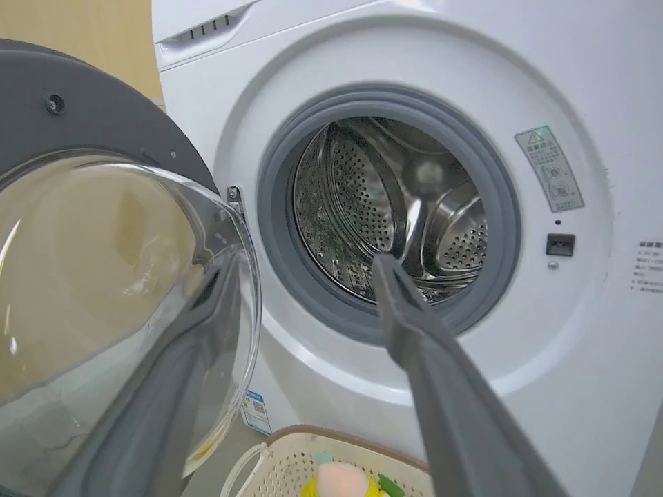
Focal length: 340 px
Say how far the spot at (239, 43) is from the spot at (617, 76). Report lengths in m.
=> Roughly 0.384 m in a straight line.
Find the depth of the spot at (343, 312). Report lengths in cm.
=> 51.6 cm or so.
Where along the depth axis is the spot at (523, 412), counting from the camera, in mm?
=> Approximately 398 mm.
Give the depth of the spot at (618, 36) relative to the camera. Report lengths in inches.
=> Approximately 10.0 in.
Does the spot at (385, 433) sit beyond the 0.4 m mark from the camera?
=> yep
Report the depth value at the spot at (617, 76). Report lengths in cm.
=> Estimated at 26.3 cm.
